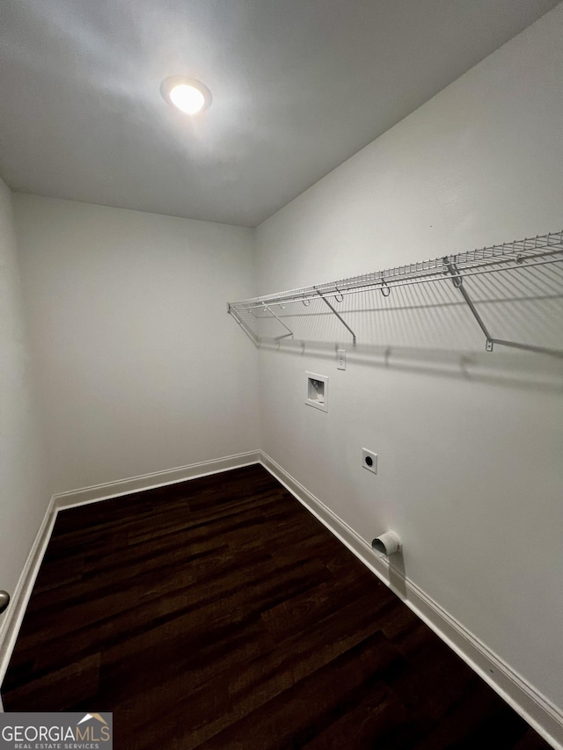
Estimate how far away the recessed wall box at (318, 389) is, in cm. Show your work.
Edge pixels: (317, 374), (316, 408)
True span: about 25.2 cm
Span in the image = sqrt((317 - 316)^2 + (408 - 374)^2) = 34 px
Focal length: about 290 px
Distance = focal length * true span / span in the image = 290 * 25.2 / 34 = 214.9 cm
